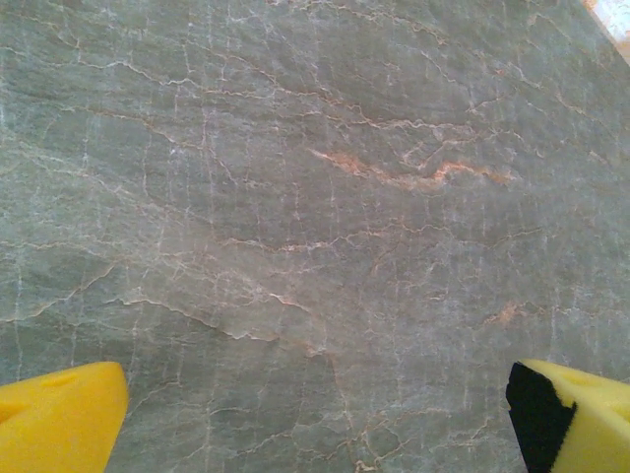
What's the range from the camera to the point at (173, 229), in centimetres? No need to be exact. That's 17 centimetres.
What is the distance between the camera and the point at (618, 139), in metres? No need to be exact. Approximately 0.40 metres.
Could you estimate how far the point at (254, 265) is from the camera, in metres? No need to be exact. Looks like 0.18 metres.
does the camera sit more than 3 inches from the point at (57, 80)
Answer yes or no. yes
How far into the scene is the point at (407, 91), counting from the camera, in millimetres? 249 millimetres, roughly.
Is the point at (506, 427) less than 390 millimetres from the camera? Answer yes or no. yes
